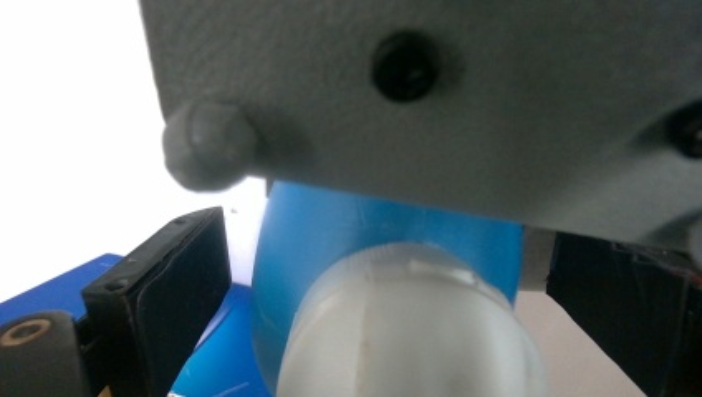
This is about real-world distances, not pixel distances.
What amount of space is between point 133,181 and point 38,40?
0.153m

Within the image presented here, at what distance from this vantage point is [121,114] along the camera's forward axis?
352mm

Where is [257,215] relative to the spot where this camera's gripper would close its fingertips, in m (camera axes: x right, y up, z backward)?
(-0.107, -0.010, -0.260)

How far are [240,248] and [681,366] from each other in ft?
1.177

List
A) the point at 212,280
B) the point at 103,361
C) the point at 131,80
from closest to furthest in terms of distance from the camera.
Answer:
the point at 103,361 → the point at 212,280 → the point at 131,80

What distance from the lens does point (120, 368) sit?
76 mm

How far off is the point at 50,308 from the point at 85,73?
0.218 meters

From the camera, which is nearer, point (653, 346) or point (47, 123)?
point (653, 346)

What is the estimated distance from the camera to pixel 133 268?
81mm

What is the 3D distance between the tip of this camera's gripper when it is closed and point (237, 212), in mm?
289

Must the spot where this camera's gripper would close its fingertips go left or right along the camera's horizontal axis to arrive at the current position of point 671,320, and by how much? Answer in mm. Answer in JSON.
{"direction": "right", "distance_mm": 58}

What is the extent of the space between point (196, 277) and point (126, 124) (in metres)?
0.327

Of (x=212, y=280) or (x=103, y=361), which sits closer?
(x=103, y=361)

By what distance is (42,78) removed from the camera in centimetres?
34.6

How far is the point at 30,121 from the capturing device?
35.4 centimetres

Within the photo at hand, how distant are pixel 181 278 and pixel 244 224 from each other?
11.50 inches

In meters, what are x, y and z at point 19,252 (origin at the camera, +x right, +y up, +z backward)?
(-0.358, -0.057, -0.385)

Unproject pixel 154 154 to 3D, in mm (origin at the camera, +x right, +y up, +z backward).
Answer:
(-198, 45, -361)

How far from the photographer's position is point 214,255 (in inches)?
4.39

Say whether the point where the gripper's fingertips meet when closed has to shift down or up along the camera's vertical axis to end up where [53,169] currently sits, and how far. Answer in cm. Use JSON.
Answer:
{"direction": "up", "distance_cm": 3.8}

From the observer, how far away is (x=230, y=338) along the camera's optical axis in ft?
0.978

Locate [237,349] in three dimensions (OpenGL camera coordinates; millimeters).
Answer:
(-91, -121, -287)

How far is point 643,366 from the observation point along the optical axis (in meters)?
0.083

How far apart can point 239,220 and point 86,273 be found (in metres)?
0.146

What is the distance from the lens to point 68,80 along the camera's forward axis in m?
0.346

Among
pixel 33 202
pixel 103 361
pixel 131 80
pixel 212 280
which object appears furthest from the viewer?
pixel 33 202
